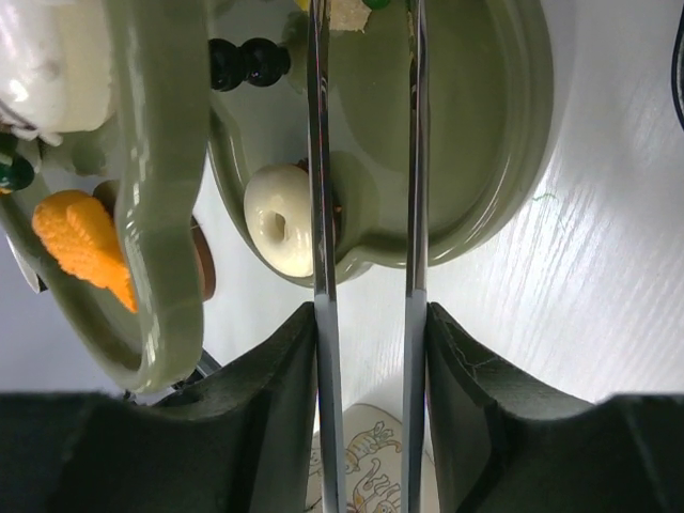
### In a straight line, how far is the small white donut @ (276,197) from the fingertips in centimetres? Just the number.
13.6

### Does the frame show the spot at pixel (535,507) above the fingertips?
no

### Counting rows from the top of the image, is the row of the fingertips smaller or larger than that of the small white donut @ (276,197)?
larger

